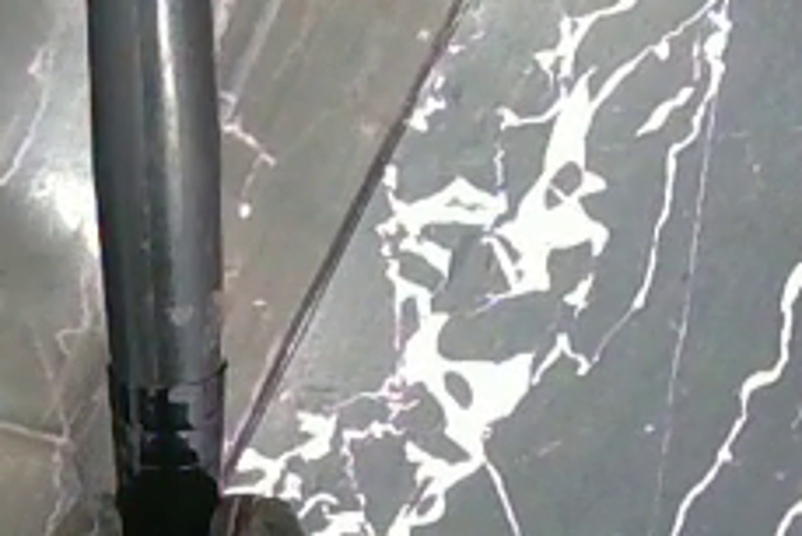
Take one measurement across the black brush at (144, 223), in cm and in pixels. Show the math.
Physical span ≈ 1.1 cm
Endpoints: (98, 225), (217, 220)
Span in pixels = √((217 - 98)² + (225 - 220)²) = 119 px
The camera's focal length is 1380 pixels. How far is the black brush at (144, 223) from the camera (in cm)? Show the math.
Distance = focal length · physical span / span in pixels = 1380 · 1.1 / 119 = 12.8 cm
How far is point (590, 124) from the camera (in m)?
0.245
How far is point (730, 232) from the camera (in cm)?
26.2
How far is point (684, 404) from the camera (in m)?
0.278
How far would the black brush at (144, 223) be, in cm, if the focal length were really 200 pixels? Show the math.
Distance = focal length · physical span / span in pixels = 200 · 1.1 / 119 = 1.8 cm
